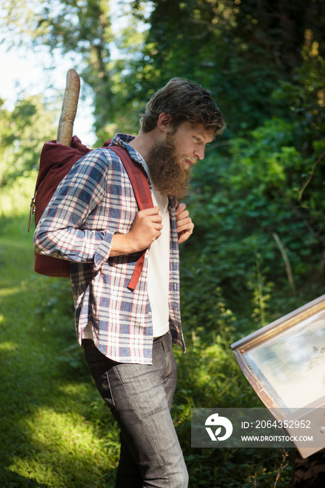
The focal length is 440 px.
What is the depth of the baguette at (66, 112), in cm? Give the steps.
Edges: (75, 70), (63, 145)
Real size ~ 34.4 cm
Size in the image = sqrt((75 - 63)**2 + (145 - 70)**2) = 76 px
Distance = focal length * real size / size in the image = 440 * 34.4 / 76 = 199.2 cm
